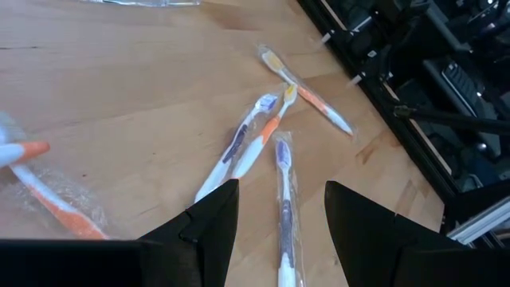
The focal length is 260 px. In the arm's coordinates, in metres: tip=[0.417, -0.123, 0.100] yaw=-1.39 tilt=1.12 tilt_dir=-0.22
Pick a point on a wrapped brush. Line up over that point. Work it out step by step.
Wrapped brush: pixel (284, 209)
Spot straight below the gripper: (176, 245)
Offset right in the image ~ 0.096 m
Offset up in the image ~ 0.047 m
Image right, in the arm's axes = (cos(yaw), sin(yaw)) = (cos(-1.39), sin(-1.39)) = (0.180, -0.984)
Image up, in the arm's axes = (-sin(yaw), cos(yaw)) = (0.984, 0.180)
Move = offset right * image right + offset up * image up = 0.096 * (0.180, -0.984) + 0.047 * (0.984, 0.180) = (0.064, -0.086) m
Target = tip + move = (0.417, -0.123) + (0.064, -0.086) = (0.481, -0.209) m
Length of the move = sqrt(0.064**2 + (-0.086)**2) = 0.107 m
Lined up to begin with (within 0.02 m)? 0.107 >= 0.02, so no
